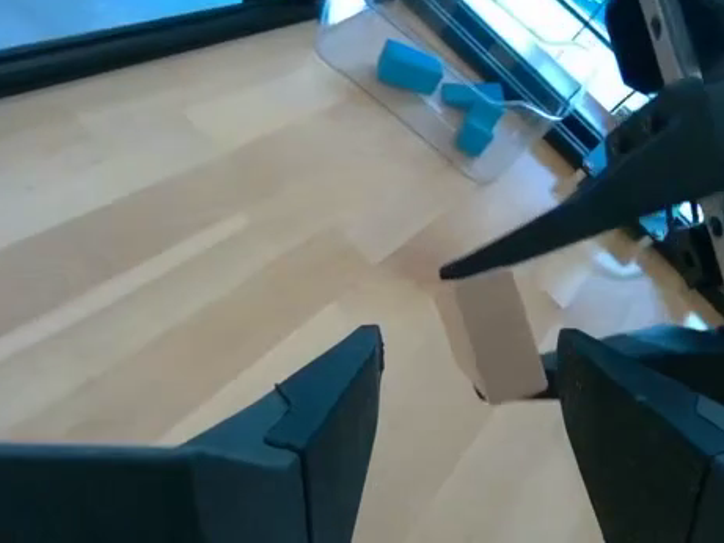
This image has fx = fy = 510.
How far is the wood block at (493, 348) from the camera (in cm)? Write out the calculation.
Real size ≈ 3.2 cm
Edges: (472, 278), (509, 399)
Apparent size = sqrt((509 - 472)^2 + (399 - 278)^2) = 127 px
Depth = focal length * real size / apparent size = 510 * 3.2 / 127 = 12.9 cm
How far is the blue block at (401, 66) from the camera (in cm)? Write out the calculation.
Real size ≈ 6.5 cm
Edges: (379, 57), (438, 81)
Apparent size = sqrt((438 - 379)^2 + (81 - 57)^2) = 64 px
Depth = focal length * real size / apparent size = 510 * 6.5 / 64 = 51.8 cm
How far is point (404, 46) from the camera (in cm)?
50.8
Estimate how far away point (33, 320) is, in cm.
27.7
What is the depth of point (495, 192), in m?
0.527
